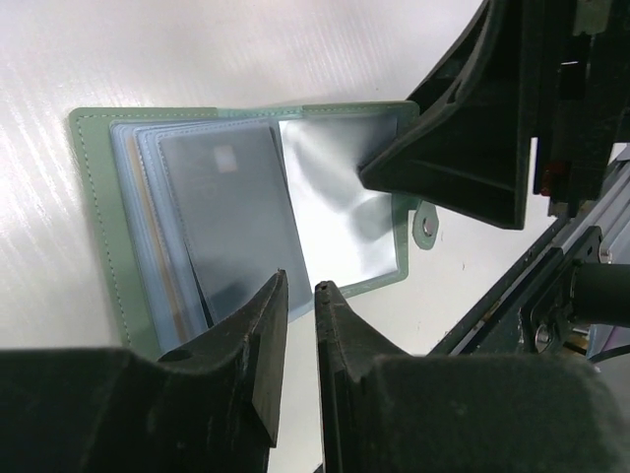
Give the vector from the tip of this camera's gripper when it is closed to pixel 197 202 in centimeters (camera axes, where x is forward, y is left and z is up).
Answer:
(1.3, 4.4, 3.5)

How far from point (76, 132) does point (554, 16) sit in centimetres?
16.0

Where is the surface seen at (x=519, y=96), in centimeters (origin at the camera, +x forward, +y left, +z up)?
(12.1, -6.4, 4.6)

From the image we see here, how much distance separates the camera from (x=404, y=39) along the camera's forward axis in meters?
0.254

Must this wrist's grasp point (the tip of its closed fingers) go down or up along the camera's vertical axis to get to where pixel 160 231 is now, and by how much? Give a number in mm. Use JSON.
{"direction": "up", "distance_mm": 23}

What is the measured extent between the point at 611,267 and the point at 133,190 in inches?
17.23

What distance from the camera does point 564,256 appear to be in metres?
0.404

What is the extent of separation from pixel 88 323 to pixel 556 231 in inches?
16.79

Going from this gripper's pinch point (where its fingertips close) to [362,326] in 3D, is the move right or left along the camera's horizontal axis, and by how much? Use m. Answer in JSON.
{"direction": "right", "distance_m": 0.018}

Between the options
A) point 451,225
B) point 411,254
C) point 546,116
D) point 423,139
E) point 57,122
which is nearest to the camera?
point 546,116

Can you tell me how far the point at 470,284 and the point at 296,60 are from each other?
21.0 cm

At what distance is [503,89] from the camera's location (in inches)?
5.00

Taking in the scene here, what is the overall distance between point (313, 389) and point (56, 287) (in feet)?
0.441

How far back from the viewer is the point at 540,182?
6.07 inches

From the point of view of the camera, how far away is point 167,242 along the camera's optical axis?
156mm

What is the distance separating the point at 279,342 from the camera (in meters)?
0.132

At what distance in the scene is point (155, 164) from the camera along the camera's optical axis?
0.503 feet

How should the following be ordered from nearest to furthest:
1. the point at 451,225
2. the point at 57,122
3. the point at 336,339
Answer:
the point at 336,339, the point at 57,122, the point at 451,225

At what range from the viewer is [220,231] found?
168 mm

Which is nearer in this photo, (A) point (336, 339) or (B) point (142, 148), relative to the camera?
(A) point (336, 339)

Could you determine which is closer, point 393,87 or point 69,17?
point 69,17

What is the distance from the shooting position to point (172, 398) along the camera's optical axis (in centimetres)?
4.4

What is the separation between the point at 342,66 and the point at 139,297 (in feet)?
0.541

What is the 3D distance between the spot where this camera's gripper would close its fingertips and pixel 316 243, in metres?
0.055

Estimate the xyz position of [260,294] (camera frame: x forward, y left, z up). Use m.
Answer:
(0.126, 0.019, -0.017)

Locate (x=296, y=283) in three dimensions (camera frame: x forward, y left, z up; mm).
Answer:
(194, 10, -21)
